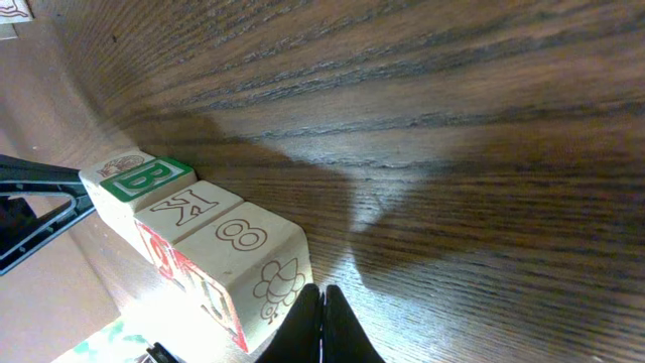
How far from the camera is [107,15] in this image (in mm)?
130

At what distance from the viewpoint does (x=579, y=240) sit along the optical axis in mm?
54

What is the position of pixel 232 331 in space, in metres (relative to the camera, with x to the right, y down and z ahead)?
(-0.025, 0.044, 0.095)

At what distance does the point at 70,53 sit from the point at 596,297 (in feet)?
0.797

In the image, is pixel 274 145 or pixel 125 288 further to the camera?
pixel 125 288

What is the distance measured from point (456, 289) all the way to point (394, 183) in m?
0.029

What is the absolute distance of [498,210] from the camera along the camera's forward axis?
0.060m

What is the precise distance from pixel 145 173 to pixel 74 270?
2.704 feet

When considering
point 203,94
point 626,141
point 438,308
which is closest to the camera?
point 626,141

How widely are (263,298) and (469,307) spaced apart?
0.054 meters

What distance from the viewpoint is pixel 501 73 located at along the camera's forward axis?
50 mm

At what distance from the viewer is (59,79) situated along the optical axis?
0.219m

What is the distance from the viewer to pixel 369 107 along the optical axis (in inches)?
2.72

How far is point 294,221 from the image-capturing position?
0.350 ft

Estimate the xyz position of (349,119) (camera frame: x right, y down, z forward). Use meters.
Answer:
(0.007, -0.014, 0.074)

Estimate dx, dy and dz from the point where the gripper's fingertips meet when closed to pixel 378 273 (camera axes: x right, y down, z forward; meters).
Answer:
(0.017, -0.009, -0.004)

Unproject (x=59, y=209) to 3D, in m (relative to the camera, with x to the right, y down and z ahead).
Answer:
(-0.134, 0.015, 0.166)

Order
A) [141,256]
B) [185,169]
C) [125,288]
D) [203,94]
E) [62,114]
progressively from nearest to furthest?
[203,94] → [185,169] → [62,114] → [141,256] → [125,288]

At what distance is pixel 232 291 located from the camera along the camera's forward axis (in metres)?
0.084

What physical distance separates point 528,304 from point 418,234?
25 millimetres

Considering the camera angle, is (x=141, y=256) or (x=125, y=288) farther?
(x=125, y=288)

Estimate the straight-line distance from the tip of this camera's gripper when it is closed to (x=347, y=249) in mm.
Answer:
17

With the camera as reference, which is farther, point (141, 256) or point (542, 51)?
point (141, 256)

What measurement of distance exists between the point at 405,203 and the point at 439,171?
0.040 feet

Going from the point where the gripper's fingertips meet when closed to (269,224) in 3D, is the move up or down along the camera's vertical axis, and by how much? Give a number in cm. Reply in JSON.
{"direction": "up", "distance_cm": 2.1}

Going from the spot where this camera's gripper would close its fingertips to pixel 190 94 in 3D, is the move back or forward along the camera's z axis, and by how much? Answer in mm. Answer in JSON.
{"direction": "forward", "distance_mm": 20}

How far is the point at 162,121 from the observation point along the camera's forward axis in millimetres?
140
